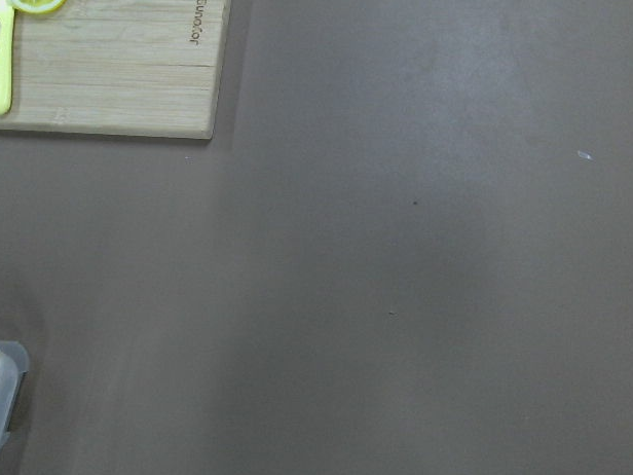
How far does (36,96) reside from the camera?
448 mm

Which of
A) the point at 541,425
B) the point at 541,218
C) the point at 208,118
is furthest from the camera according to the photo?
the point at 208,118

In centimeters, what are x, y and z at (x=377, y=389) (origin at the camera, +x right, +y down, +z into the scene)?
(5.0, 12.4, 38.7)

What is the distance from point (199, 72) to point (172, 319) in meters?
0.225

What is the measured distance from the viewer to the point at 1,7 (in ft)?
1.512

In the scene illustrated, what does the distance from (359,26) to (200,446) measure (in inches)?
15.73

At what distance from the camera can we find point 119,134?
440mm

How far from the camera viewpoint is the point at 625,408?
0.365 m

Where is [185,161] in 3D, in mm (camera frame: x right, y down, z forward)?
(-121, -70, 439)

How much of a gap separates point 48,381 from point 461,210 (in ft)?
1.280

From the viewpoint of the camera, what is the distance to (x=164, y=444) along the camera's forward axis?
0.397 meters

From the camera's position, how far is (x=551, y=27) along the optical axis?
425mm

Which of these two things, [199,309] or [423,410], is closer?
[423,410]

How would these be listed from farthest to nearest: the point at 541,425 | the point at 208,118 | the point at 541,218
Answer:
the point at 208,118, the point at 541,218, the point at 541,425

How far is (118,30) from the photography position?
452 mm

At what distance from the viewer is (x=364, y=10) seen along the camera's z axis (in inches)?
17.59

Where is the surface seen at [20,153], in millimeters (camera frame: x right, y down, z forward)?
(-287, -81, 458)

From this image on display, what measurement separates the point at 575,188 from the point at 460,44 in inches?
6.43

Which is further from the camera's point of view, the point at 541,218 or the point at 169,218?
the point at 169,218

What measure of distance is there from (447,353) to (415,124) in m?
0.199

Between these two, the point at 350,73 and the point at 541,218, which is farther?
the point at 350,73

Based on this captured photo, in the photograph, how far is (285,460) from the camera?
0.385 metres

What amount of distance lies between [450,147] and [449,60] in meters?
0.083
